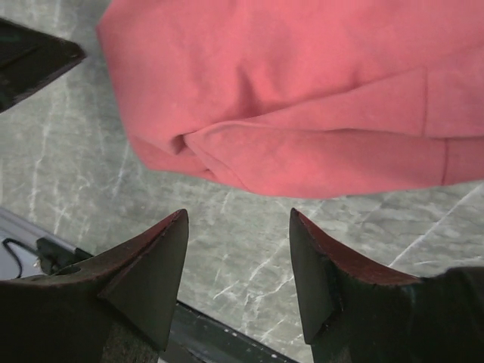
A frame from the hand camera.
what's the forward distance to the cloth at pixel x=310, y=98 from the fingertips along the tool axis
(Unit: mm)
97
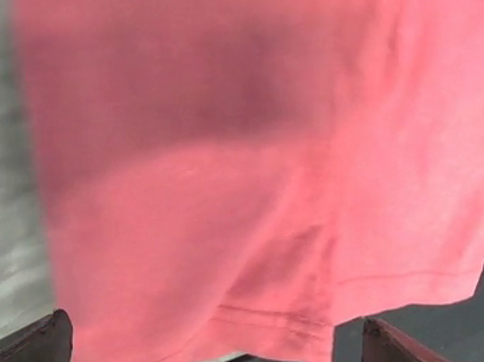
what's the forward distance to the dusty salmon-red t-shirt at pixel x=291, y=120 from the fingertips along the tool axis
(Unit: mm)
90
